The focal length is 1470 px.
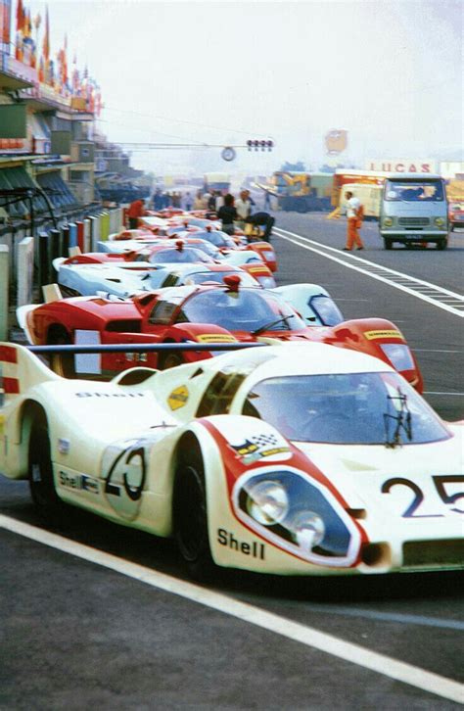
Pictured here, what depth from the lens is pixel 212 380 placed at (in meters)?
7.89

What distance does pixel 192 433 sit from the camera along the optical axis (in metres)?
6.99

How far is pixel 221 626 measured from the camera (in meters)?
6.02

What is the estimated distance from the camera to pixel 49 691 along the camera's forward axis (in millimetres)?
5133

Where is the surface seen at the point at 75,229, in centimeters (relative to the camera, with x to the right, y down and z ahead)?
(-316, -255, 2977)

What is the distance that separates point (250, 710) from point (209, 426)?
7.28 ft

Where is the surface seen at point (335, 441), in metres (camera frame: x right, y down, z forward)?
(0.49, 0.41, 7.05)

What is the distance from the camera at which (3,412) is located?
8977 millimetres

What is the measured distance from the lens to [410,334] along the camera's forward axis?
20719 mm

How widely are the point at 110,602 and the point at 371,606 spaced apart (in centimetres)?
114

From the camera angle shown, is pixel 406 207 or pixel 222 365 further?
pixel 406 207

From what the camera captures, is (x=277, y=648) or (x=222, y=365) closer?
(x=277, y=648)

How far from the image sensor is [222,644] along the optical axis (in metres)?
5.75

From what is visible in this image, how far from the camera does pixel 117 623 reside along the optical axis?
20.0ft

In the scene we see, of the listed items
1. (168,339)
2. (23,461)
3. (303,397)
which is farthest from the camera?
(168,339)

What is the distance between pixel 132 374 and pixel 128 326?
5.88 metres

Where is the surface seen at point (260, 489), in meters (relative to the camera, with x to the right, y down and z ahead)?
(0.13, 0.60, 6.57)

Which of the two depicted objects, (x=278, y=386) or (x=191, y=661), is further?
(x=278, y=386)

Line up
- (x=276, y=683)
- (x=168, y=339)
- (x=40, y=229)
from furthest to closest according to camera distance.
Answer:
(x=40, y=229) > (x=168, y=339) > (x=276, y=683)

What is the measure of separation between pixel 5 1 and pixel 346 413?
58718mm

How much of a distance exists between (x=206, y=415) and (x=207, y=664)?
8.34 feet

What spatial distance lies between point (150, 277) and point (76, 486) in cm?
1251

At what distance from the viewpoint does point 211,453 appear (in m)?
6.76
